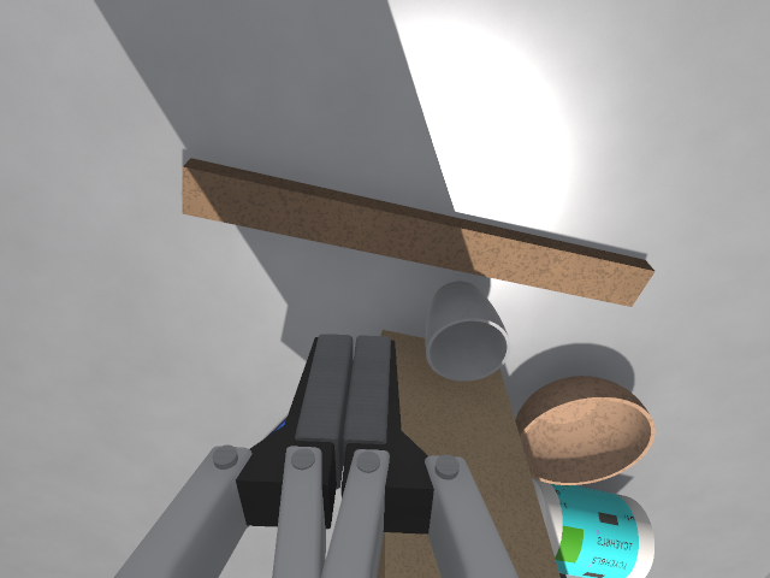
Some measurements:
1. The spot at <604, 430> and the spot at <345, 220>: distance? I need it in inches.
Approximately 10.3 in.
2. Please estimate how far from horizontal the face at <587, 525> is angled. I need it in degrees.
Approximately 63 degrees.
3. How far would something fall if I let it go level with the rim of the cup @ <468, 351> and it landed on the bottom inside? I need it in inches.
Approximately 1.8 in.
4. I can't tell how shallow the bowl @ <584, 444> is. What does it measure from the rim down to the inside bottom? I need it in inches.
Approximately 1.5 in.
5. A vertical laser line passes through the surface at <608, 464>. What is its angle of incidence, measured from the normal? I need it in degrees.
Approximately 84 degrees.
